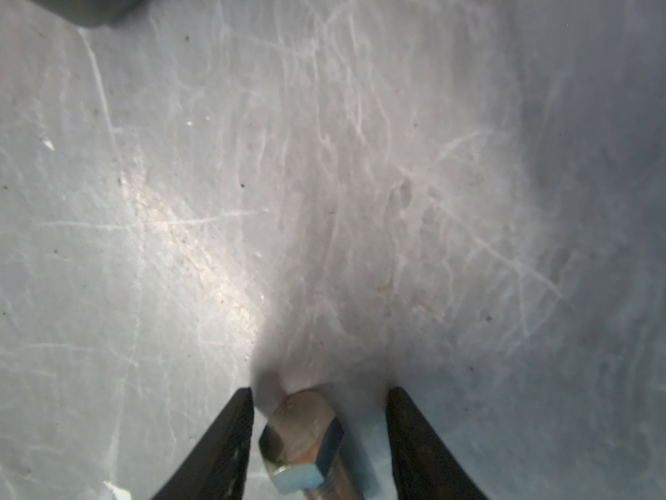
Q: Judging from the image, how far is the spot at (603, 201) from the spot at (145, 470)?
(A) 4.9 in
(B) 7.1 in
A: (B) 7.1 in
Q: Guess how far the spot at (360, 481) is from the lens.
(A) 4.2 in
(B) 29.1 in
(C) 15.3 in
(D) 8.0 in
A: (A) 4.2 in
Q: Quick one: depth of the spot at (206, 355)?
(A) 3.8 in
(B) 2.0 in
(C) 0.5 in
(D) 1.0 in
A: (A) 3.8 in
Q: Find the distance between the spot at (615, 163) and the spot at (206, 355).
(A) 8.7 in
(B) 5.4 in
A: (B) 5.4 in
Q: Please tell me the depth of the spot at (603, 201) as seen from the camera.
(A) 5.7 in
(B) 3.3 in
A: (B) 3.3 in
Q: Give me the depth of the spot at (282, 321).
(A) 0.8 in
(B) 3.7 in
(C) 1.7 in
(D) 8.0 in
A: (B) 3.7 in
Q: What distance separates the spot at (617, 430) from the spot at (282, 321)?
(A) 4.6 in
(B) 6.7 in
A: (A) 4.6 in
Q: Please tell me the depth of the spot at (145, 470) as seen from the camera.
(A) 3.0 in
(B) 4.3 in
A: (B) 4.3 in
